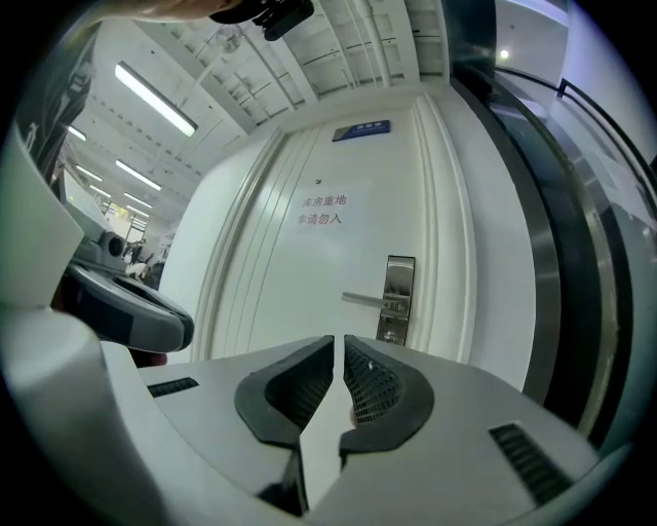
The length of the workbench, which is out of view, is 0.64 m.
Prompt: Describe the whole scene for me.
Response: A gripper with two dark, textured jaws points toward a closed white door in a bright indoor space. The door has red Chinese writing, a small blue sign and a metal handle. Long lights and pipes run along the white ceiling, and there is a dark-framed glass panel on the right.

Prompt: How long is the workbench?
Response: The workbench is 0.64 m long.

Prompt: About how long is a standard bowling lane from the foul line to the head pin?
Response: A standard bowling lane is about 18.3 metres (60 feet) from the foul line to the head pin.

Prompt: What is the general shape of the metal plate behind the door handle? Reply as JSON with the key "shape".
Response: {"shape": "rectangle"}

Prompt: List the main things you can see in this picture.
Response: There is a white door with a handle, red writing and a small blue sign, along with ceiling lights, pipes, a glass panel on the right, a grey and black device on the left, and the gripper's two dark jaws.

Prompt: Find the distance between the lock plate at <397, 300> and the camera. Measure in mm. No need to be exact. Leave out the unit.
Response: 348

